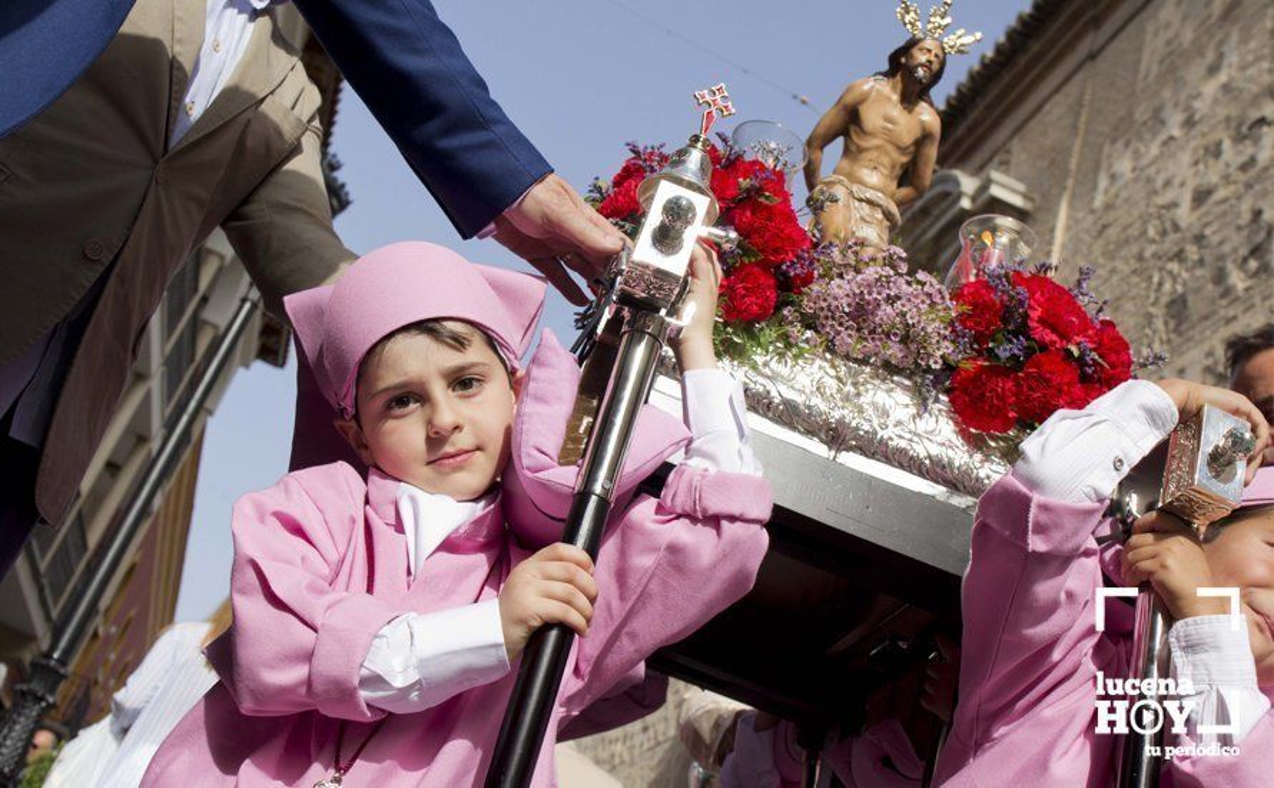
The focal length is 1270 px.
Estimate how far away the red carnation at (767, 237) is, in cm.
277.3
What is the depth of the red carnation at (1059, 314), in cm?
276.6
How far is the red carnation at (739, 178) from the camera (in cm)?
286.3
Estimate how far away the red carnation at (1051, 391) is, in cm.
265.4
